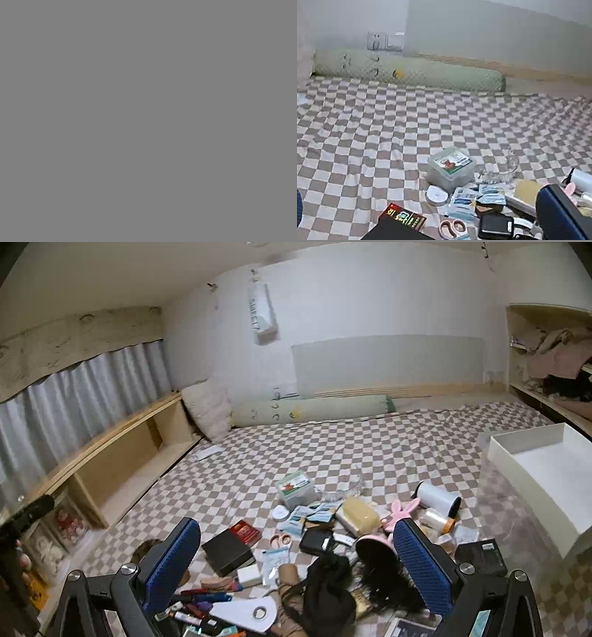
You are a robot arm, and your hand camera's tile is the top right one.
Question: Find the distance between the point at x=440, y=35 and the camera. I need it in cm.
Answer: 128.0

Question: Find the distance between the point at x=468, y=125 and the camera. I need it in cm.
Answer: 100.0

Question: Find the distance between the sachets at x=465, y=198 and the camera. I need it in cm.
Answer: 63.4

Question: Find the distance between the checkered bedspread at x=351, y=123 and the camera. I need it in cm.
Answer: 86.2

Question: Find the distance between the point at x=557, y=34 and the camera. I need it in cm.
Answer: 137.3

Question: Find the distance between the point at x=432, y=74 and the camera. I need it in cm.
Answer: 123.0

